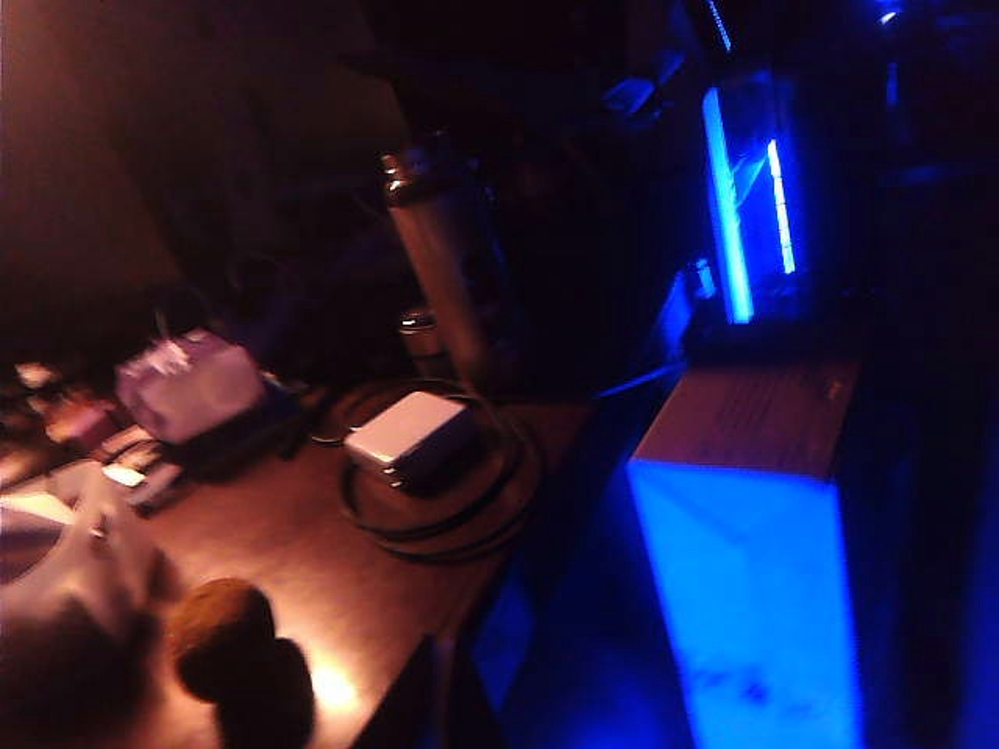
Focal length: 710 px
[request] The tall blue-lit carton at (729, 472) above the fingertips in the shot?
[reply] Yes.
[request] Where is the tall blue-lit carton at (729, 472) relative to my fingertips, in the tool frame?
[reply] Right: 13 centimeters / down: 17 centimeters / forward: 25 centimeters.
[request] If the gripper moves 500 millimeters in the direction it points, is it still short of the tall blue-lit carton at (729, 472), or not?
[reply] No.
